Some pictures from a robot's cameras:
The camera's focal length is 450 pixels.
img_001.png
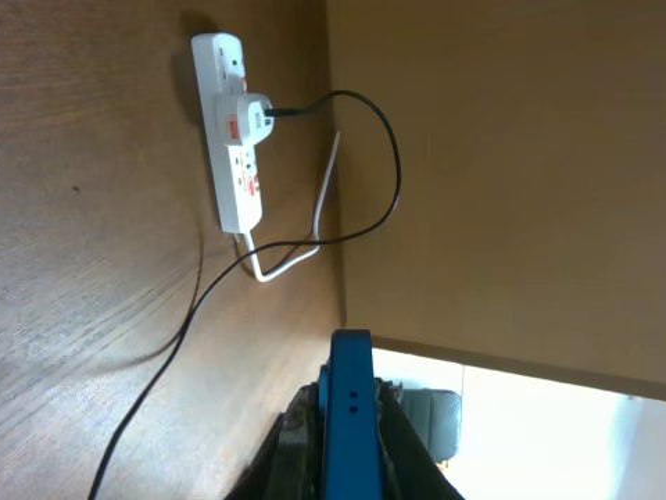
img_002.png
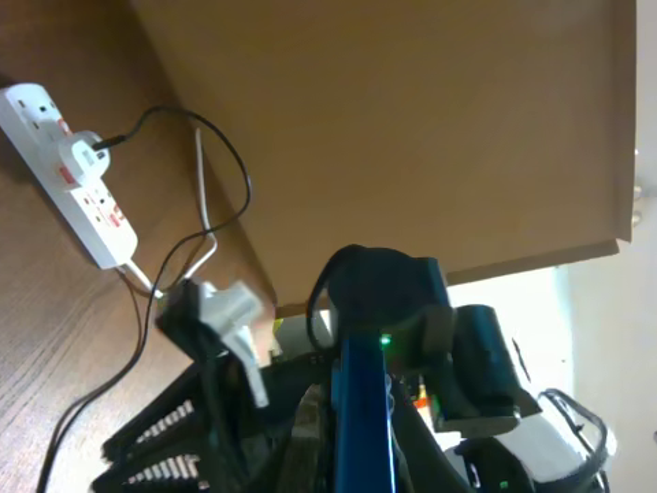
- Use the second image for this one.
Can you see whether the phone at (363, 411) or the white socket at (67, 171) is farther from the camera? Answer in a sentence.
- Looking at the phone at (363, 411) and the white socket at (67, 171), the one further back is the white socket.
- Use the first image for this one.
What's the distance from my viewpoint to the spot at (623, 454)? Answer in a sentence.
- Looking through the camera, the spot at (623, 454) is about 2643 millimeters away.
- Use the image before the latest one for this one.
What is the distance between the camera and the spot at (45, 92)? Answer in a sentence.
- Measured from the camera, the spot at (45, 92) is 304 millimeters away.
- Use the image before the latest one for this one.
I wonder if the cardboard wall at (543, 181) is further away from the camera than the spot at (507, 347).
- No
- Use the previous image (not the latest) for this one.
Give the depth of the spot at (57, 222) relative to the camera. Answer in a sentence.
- The range from the camera to the spot at (57, 222) is 320 millimeters.
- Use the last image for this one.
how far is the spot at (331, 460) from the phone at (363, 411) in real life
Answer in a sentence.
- distance from the phone at (363, 411) to the spot at (331, 460) is roughly 10 millimeters
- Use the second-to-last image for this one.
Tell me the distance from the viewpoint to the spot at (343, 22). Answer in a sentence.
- The distance between the camera and the spot at (343, 22) comes out to 779 millimeters.
